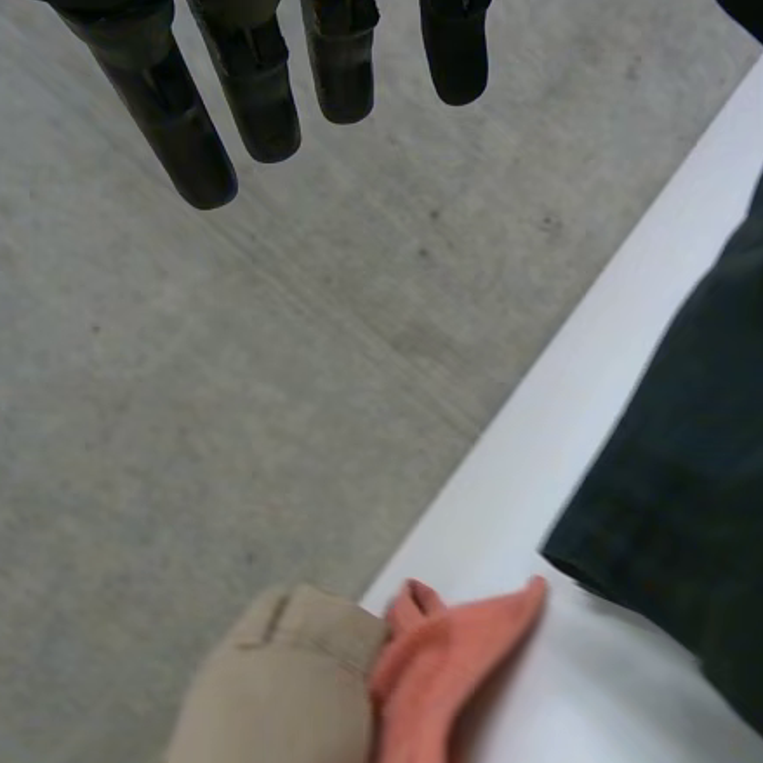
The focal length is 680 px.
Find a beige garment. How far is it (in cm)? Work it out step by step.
Position in the image: (278, 701)
Endpoints: (199, 673), (368, 696)
Apparent span = √((368 − 199)² + (696 − 673)²) = 171 px
Physical span ≈ 9.1 cm
Depth = focal length × physical span / apparent span = 680 × 9.1 / 171 = 36.2 cm
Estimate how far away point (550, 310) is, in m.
0.685
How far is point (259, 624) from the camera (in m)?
0.378
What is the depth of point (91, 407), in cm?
54.7
